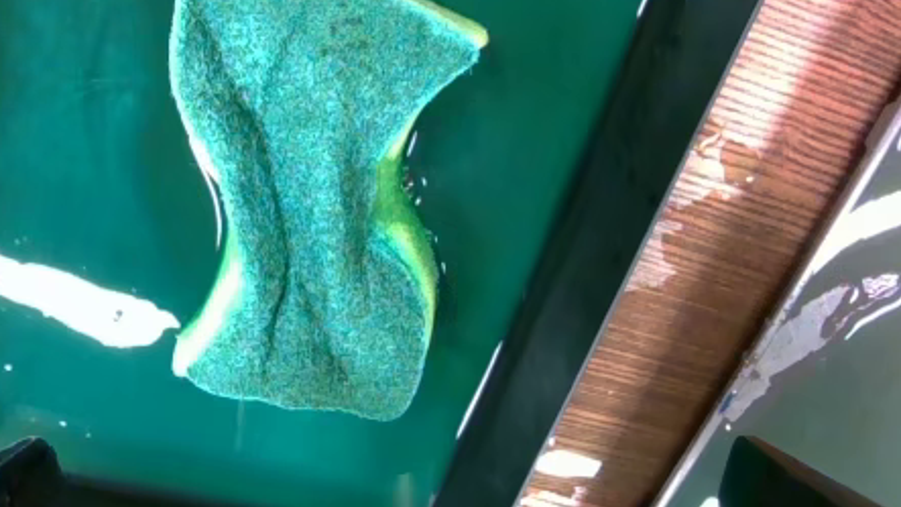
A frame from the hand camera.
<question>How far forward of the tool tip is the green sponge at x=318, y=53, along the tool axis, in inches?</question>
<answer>about 3.1 in</answer>
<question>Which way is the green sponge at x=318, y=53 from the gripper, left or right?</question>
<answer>left</answer>
